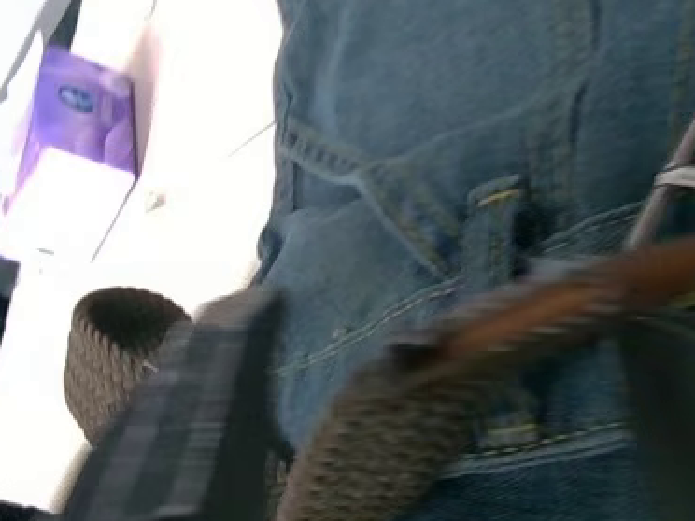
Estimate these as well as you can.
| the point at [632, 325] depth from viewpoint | 8.9 centimetres |
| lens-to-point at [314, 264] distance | 22.9 centimetres |
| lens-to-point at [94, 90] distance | 48.5 centimetres |
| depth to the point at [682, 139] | 12.7 centimetres |
